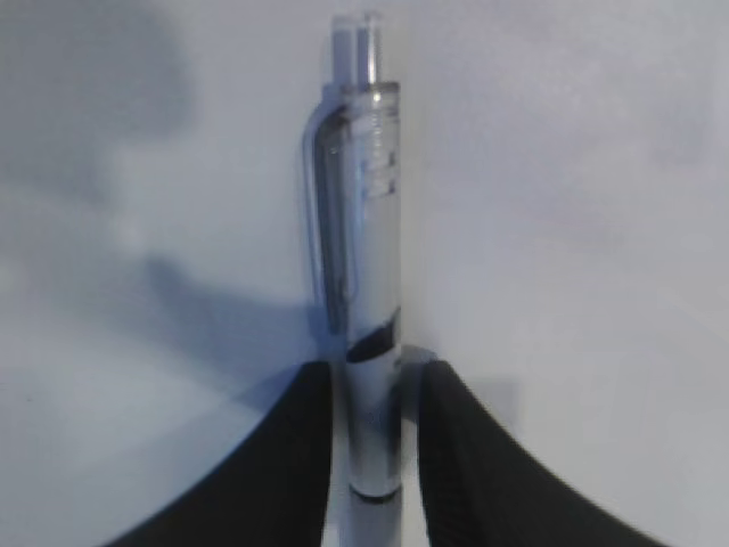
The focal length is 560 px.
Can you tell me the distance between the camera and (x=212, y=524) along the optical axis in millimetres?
65

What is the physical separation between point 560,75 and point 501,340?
55 millimetres

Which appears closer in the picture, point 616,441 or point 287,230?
point 287,230

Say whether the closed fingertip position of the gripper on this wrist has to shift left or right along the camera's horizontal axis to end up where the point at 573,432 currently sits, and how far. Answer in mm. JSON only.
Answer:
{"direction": "right", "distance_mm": 46}

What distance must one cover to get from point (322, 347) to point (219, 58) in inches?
2.37

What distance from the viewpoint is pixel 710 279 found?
0.121 m

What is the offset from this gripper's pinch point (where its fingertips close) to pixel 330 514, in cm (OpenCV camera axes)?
(-1.0, 2.8, 1.0)

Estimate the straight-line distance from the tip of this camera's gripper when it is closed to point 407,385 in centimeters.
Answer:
0.8

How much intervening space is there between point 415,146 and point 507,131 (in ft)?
0.059

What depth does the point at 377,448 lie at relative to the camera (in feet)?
0.374

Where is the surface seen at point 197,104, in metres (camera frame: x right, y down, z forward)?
(-0.031, -0.027, 0.102)

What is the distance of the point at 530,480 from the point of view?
75 mm

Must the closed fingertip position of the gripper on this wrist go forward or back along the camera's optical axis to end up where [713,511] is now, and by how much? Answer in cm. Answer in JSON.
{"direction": "forward", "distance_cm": 2.2}

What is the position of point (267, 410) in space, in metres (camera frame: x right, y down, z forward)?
(-0.022, 0.034, 0.123)

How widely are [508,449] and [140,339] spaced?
0.076m

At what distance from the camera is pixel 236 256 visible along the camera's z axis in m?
0.112

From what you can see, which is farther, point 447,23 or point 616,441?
point 616,441

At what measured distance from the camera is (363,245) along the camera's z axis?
0.102 meters

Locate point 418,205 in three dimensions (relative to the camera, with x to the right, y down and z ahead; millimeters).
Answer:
(11, -10, 111)

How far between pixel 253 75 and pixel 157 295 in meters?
0.047

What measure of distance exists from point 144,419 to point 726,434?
0.442 ft

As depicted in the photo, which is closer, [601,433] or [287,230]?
[287,230]

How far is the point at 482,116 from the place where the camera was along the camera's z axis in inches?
4.21

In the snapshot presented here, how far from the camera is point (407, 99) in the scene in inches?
4.12

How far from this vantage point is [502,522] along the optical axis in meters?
0.065
